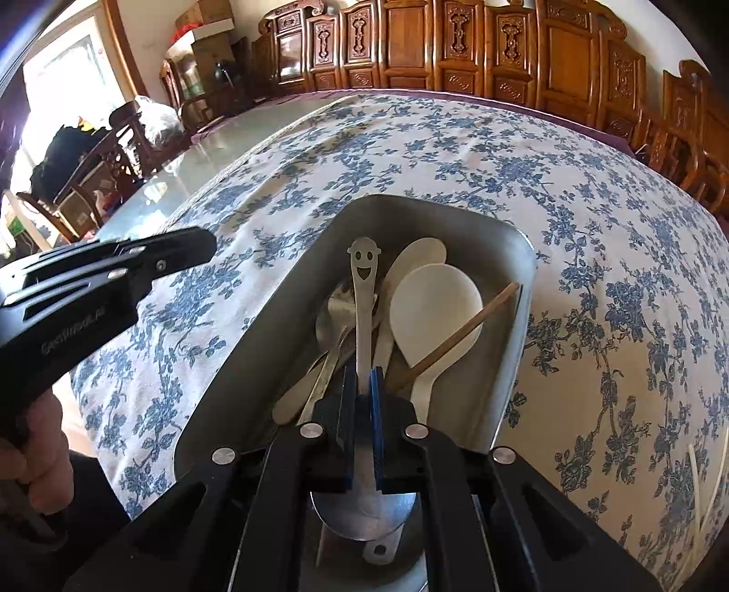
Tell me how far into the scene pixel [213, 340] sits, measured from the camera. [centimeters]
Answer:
19.6 centimeters
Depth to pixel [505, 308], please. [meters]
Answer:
0.170 meters
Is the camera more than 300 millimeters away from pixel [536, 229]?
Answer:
No
